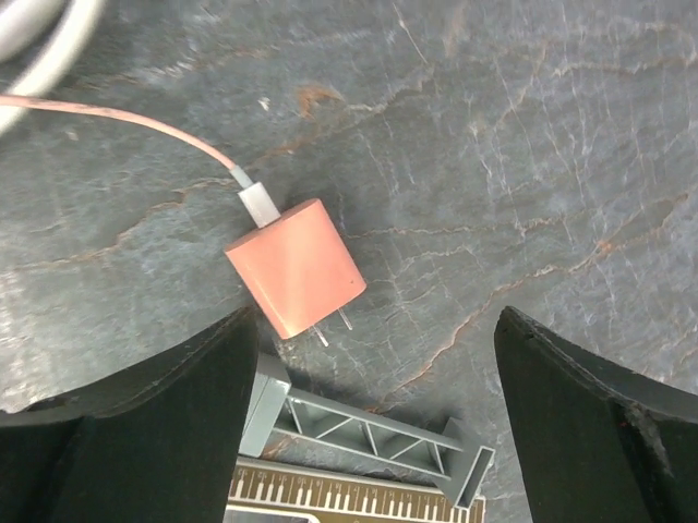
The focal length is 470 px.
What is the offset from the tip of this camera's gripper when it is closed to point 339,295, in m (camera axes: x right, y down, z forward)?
(-0.012, -0.003, 0.042)

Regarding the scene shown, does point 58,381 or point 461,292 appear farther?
point 461,292

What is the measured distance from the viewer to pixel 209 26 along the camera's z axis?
190 millimetres

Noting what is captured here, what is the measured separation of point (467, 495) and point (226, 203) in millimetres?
173

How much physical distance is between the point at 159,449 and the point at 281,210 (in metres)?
0.134

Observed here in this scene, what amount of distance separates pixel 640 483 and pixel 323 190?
0.555 feet

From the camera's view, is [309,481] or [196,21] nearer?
[196,21]

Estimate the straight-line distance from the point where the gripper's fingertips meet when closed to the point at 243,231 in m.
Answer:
0.082

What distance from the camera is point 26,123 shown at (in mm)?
178

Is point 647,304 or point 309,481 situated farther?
point 647,304

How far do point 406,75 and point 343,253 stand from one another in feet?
0.296

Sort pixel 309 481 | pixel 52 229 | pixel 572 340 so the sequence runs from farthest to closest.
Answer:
pixel 572 340, pixel 309 481, pixel 52 229

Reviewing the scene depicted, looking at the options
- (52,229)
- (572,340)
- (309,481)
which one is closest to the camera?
(52,229)

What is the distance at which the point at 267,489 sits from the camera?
213 mm

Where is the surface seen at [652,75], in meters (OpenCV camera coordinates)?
(0.172, -0.105, 0.254)

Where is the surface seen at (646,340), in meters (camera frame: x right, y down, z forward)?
(0.184, 0.049, 0.277)

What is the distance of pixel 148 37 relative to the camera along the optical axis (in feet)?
0.608

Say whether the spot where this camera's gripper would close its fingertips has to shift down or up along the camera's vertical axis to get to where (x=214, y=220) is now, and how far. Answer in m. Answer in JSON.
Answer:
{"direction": "up", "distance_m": 0.034}

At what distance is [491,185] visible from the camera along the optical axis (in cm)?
23.4

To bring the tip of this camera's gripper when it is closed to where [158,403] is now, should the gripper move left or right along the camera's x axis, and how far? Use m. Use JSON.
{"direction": "left", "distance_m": 0.042}

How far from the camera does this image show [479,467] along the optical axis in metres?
0.219

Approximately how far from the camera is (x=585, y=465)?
0.266 ft

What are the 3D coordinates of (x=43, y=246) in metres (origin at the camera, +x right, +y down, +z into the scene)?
(-0.115, -0.006, 0.185)

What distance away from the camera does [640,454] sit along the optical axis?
0.063 m

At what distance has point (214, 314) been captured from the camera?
0.205 meters

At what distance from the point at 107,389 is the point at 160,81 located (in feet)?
0.463

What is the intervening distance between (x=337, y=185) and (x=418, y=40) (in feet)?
0.252
